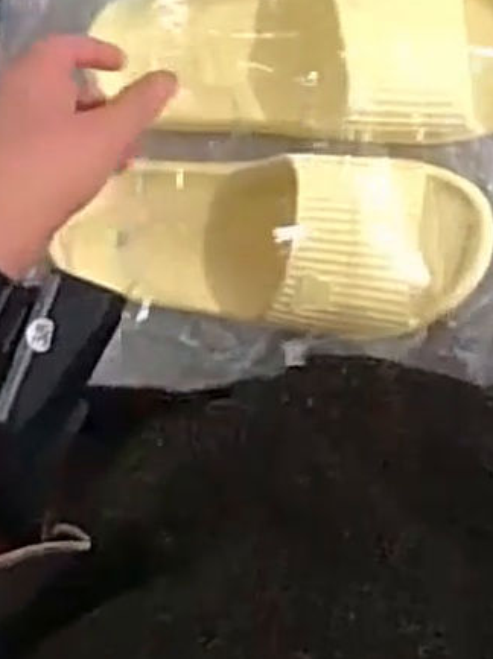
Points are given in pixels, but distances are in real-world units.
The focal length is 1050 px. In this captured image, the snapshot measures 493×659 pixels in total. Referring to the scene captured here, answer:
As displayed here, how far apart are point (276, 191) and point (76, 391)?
6.71 inches

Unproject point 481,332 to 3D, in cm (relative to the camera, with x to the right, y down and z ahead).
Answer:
(12.4, 0.1, 55.2)

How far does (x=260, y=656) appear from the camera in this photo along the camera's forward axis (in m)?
0.268

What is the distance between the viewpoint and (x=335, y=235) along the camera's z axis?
1.848ft

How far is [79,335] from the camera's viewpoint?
1.467 ft

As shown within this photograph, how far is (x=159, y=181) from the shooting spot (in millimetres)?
608

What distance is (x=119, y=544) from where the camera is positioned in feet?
1.260

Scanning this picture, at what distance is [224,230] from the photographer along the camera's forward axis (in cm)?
59.0

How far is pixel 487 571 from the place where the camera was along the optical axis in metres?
0.310

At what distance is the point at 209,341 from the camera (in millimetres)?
616

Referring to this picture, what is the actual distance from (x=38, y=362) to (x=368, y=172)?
0.216 m

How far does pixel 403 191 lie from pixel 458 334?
84mm

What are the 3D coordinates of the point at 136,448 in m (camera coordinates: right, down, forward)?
(-0.045, 0.048, 0.439)

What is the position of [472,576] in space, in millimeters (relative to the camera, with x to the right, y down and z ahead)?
(65, 71, 308)

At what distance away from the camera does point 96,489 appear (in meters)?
0.423
